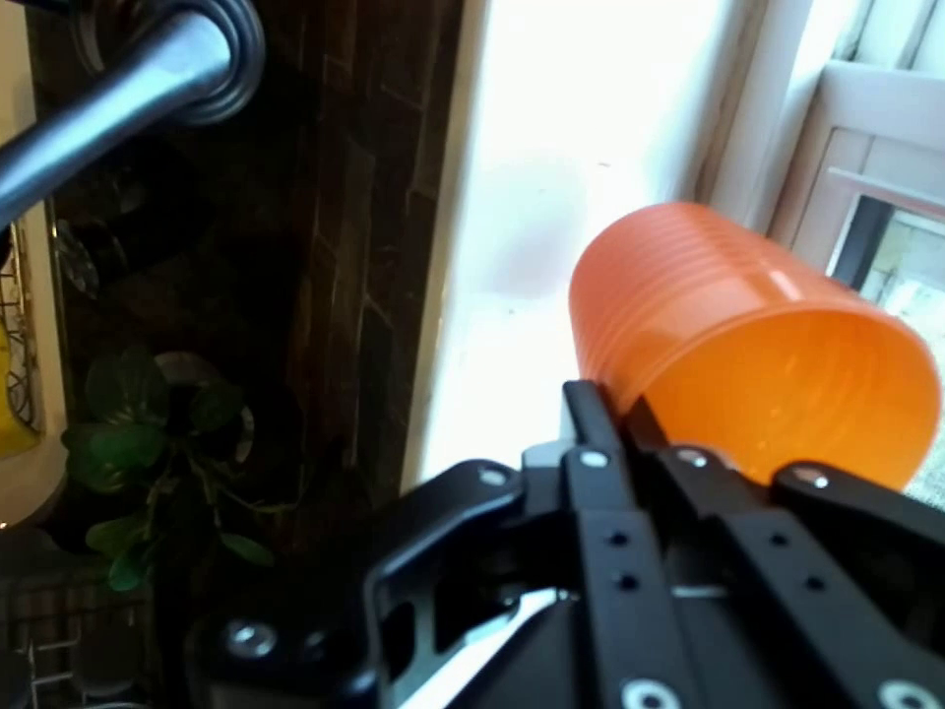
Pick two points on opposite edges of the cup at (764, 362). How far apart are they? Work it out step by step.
Physical size ~ 9.7 cm
Endpoints: (577, 265), (929, 449)
Size in the image = sqrt((929 - 577)**2 + (449 - 265)**2) = 397 px
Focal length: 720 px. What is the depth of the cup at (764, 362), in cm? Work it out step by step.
Depth = focal length * physical size / size in the image = 720 * 9.7 / 397 = 17.6 cm
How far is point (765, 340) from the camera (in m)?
0.19
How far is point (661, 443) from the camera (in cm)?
13.8
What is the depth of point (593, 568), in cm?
9.1
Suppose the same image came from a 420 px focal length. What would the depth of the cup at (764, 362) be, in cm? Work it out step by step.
Depth = focal length * physical size / size in the image = 420 * 9.7 / 397 = 10.3 cm
